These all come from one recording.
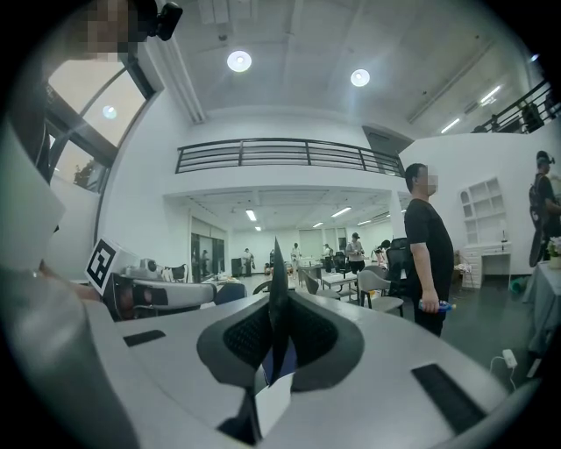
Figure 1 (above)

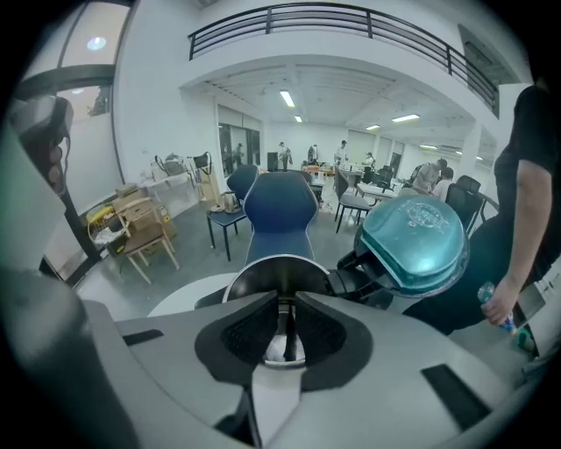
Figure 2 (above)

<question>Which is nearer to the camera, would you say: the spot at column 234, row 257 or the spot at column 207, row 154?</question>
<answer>the spot at column 234, row 257</answer>
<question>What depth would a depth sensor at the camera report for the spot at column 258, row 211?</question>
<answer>0.91 meters</answer>
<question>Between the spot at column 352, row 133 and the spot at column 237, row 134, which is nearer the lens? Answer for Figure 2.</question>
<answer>the spot at column 237, row 134</answer>
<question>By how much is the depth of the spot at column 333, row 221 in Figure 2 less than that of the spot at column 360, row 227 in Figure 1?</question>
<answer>4.92 meters</answer>
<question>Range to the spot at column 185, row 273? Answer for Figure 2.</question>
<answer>1.25 meters</answer>
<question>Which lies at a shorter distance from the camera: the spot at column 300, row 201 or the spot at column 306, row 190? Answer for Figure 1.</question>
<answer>the spot at column 306, row 190</answer>
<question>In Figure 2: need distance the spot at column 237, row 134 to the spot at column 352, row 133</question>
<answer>5.17 meters</answer>
